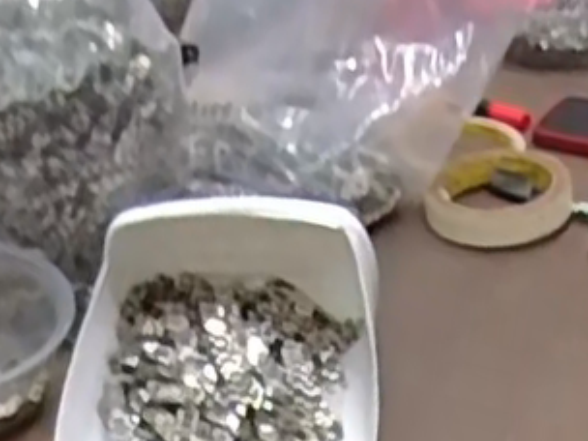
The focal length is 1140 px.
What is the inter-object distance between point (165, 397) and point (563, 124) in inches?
16.48

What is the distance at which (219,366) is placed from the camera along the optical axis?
583mm

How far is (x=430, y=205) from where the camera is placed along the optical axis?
760mm

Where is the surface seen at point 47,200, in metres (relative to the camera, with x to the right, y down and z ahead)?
(-0.132, -0.011, 0.624)

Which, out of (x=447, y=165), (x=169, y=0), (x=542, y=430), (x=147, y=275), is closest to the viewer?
(x=542, y=430)

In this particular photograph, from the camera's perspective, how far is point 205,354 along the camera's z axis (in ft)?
1.928

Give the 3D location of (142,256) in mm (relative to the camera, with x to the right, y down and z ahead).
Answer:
(-85, 20, 648)

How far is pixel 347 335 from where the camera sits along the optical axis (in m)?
0.629

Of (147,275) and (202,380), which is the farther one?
(147,275)

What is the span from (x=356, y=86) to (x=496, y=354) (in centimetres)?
21.3

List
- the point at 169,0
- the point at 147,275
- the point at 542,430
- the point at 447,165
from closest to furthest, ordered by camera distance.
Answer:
the point at 542,430 < the point at 147,275 < the point at 447,165 < the point at 169,0

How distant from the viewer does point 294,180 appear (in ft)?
2.340

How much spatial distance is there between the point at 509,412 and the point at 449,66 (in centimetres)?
25.0

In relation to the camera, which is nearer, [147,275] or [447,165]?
[147,275]

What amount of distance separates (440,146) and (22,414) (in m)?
0.364

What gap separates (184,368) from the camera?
58.1cm

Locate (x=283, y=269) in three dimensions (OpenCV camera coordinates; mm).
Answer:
(-6, 28, 650)

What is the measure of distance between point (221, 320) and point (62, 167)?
116 mm

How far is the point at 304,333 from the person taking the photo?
2.059 feet

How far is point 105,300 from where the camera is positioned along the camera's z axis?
24.94 inches

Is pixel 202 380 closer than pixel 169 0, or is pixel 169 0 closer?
pixel 202 380

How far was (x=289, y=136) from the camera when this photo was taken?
0.731m

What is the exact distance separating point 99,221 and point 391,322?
17.3 cm
